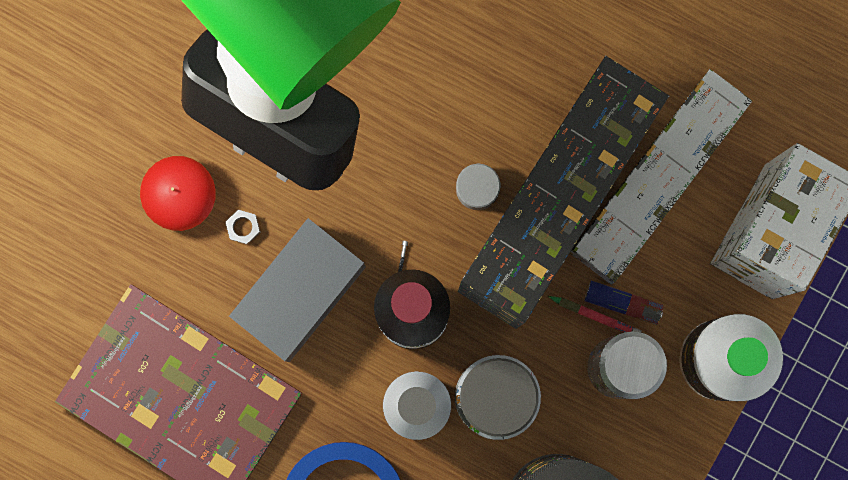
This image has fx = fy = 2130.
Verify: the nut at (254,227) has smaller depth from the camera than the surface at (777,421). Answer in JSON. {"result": true}
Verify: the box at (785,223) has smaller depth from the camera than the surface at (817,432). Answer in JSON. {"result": true}
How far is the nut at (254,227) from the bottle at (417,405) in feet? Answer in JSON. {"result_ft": 0.8}
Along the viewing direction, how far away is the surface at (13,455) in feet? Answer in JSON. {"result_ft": 5.9}
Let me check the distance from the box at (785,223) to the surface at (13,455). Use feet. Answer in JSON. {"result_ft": 2.2}
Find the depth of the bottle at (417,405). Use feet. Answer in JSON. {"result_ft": 5.5}
